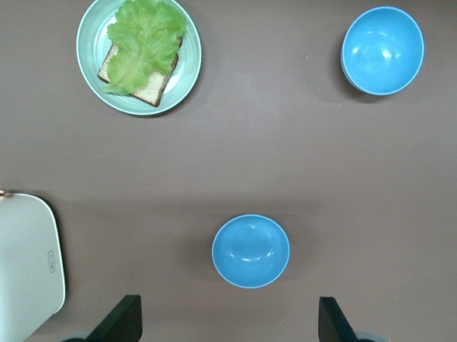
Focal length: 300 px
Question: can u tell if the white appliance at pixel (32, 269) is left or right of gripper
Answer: left

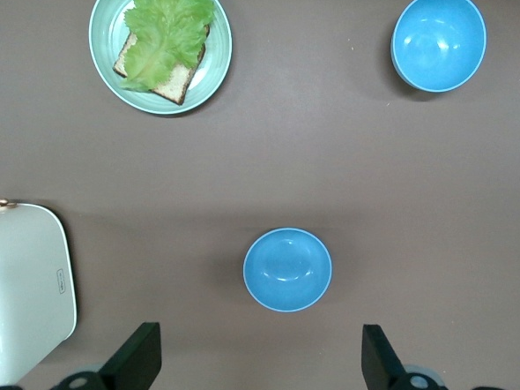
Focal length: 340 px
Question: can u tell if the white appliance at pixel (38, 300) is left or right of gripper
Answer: left

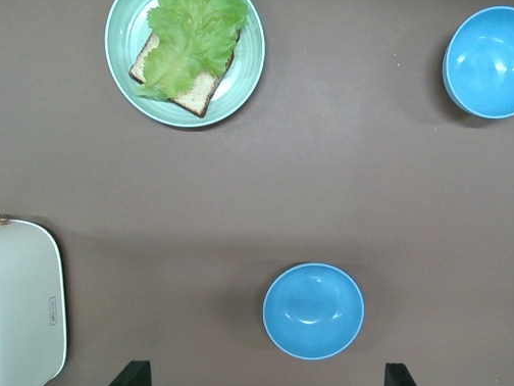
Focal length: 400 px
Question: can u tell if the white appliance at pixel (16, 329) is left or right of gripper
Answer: left

